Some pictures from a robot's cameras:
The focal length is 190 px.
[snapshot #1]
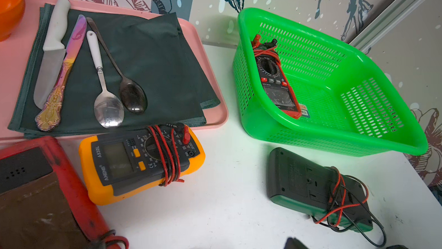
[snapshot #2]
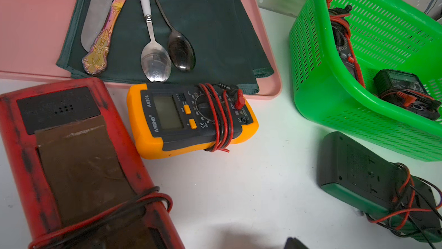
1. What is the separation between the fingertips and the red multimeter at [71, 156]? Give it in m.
0.117 m
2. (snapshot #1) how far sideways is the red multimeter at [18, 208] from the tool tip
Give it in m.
Left by 0.152 m
